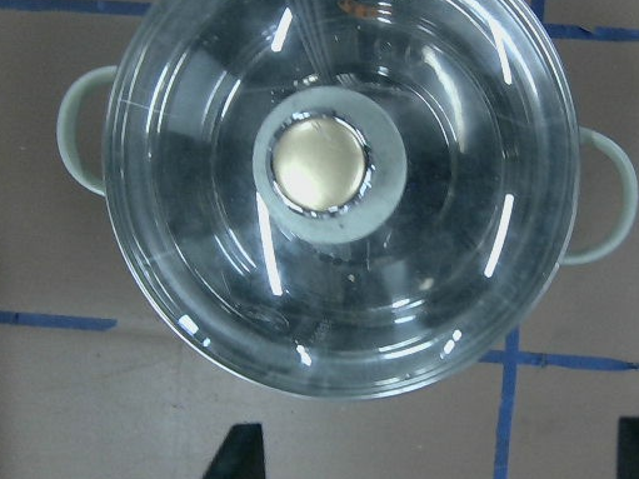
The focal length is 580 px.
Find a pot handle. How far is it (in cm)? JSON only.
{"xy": [98, 78], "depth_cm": 30.9}
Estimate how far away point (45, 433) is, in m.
0.451
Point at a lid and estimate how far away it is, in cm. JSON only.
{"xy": [343, 134], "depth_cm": 23.0}
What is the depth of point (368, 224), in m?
0.258
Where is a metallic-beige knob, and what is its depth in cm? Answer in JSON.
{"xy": [318, 154], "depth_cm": 23.1}
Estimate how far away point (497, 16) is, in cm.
29.6
